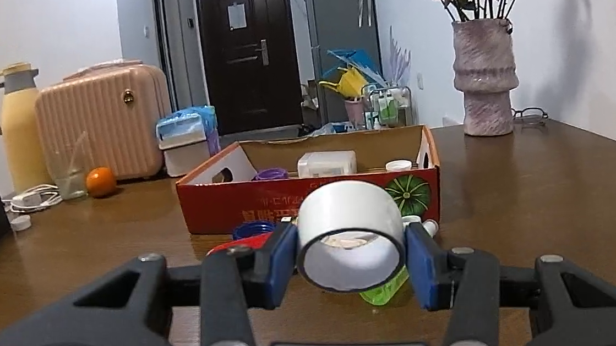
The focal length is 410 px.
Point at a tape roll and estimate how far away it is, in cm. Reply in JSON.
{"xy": [350, 231], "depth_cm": 12.7}
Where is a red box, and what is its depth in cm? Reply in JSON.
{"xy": [219, 196], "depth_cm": 48.7}
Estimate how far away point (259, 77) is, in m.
5.066
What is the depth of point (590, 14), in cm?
69.4
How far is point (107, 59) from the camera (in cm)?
268.0
